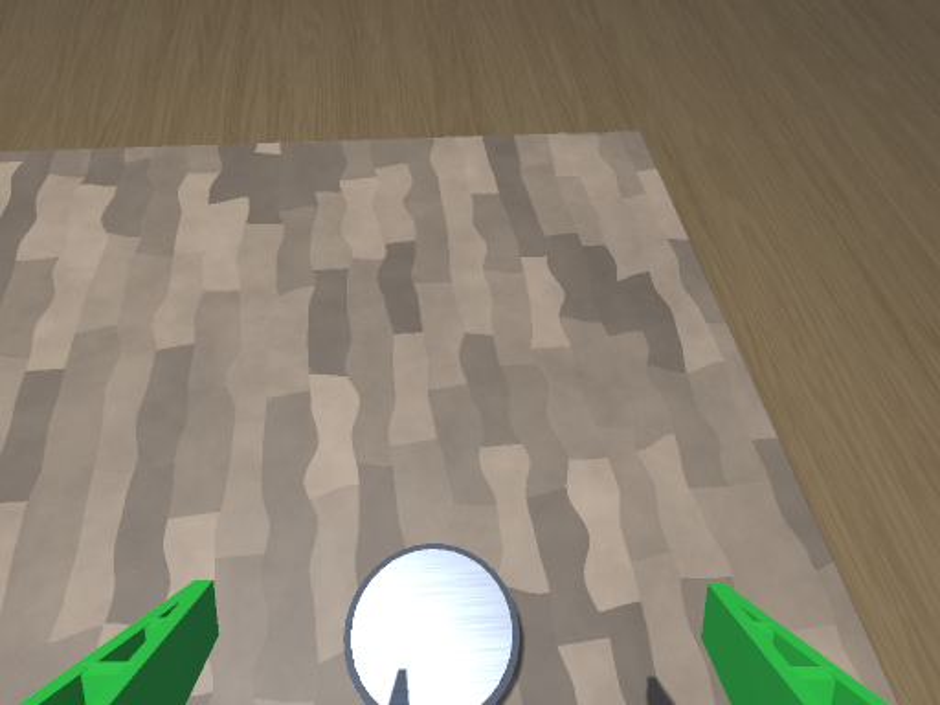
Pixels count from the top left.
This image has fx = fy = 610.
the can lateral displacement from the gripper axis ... Left: 0.6 inches.
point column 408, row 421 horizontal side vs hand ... Left.
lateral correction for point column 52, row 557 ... Left.
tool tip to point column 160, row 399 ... 13.0 inches.
